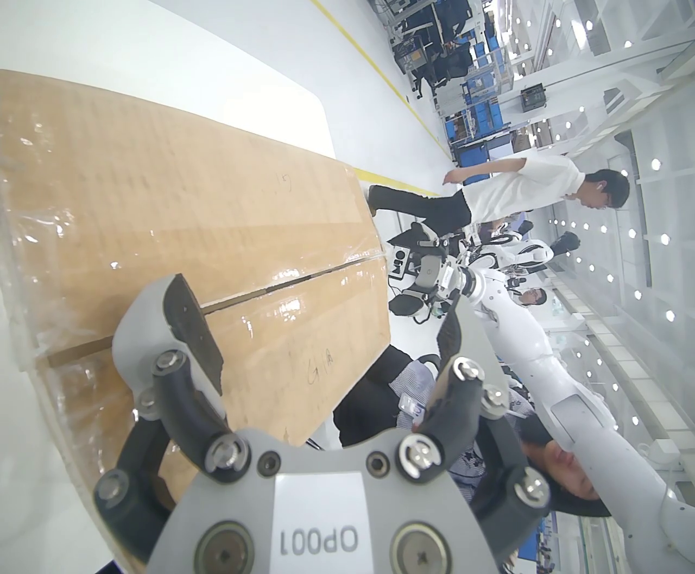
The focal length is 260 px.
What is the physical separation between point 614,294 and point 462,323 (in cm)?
764.1

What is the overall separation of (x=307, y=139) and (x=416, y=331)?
2728 mm

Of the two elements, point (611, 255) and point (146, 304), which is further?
point (611, 255)

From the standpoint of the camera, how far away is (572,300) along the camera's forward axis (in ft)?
18.93

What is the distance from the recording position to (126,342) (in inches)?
3.08

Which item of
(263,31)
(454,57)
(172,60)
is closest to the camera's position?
(172,60)

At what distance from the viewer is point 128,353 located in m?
0.08

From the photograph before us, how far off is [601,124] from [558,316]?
4231 mm

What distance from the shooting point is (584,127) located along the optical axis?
215.18 inches

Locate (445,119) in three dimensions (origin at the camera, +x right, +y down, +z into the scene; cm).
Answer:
(303.9, -429.1, 666.0)

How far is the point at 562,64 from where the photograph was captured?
518.0cm

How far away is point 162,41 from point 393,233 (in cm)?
266.6

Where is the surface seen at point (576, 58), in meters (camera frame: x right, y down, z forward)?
(5.310, -4.820, 4.906)

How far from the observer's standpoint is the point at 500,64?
5.69 m

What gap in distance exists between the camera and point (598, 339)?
4.95m

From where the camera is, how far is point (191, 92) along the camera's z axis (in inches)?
13.30

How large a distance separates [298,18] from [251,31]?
73.1 cm

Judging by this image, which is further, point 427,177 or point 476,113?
point 476,113

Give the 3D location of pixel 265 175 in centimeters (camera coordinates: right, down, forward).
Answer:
(-5.0, -8.4, 20.1)

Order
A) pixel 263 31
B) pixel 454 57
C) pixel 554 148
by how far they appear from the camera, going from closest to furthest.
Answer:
1. pixel 263 31
2. pixel 454 57
3. pixel 554 148

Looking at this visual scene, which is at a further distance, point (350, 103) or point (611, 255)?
point (611, 255)

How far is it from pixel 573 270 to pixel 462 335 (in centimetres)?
840.5

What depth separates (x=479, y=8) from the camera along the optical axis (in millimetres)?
4121
